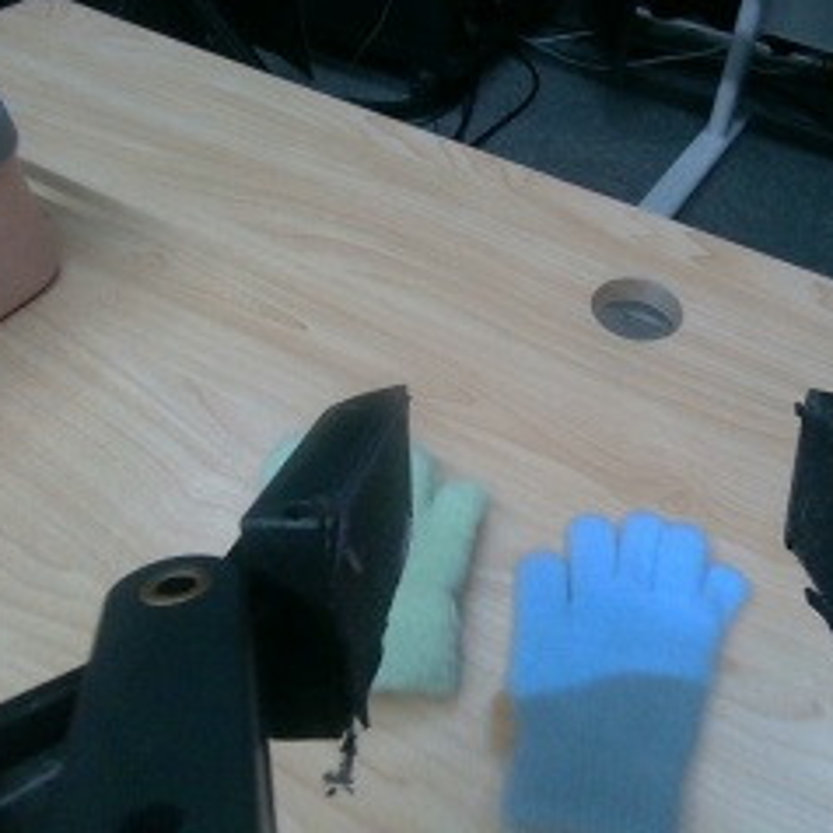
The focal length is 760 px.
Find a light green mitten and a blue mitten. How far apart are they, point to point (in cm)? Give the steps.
Light green mitten: pixel (421, 635), depth ≈ 26.9 cm
Blue mitten: pixel (628, 607), depth ≈ 28.9 cm
Gap in the image plane ≈ 7.6 cm
Depth gap = 28.9 − 26.9 = 2.0 cm
Total distance = √(gap in the image plane² + depth gap²) = √(7.6² + 2.0²) = 7.9 cm
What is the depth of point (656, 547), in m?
0.310
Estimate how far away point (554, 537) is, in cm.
32.0
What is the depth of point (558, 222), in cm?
45.9
